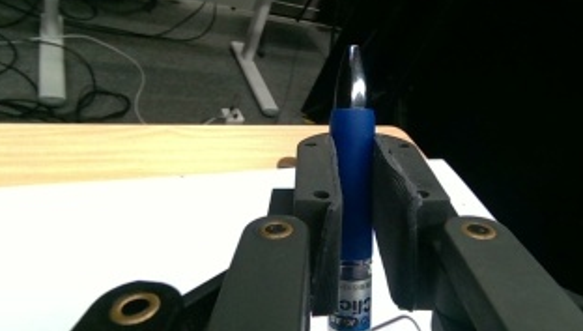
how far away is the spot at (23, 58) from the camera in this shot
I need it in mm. Roughly 1362 millimeters from the viewpoint.
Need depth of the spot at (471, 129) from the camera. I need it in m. About 1.096 meters from the camera.
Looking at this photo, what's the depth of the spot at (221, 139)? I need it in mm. About 484 millimeters.
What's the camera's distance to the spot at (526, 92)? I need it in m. I'd say 0.962 meters.
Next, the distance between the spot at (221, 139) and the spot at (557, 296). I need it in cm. Around 44.7 centimeters, point to point.
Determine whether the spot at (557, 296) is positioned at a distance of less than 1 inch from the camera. Nope
